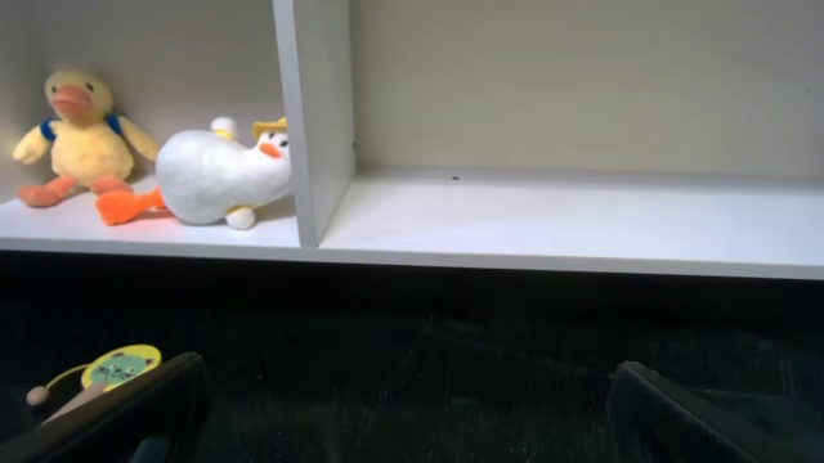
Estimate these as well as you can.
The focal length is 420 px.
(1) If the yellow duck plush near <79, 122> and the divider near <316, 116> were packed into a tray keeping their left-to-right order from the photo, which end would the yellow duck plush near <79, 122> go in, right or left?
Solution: Left
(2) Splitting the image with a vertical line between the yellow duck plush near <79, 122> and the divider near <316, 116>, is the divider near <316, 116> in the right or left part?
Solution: Right
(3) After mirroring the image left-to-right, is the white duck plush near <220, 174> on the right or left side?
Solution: Right
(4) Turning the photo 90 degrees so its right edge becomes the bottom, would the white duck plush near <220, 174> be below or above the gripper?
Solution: Above
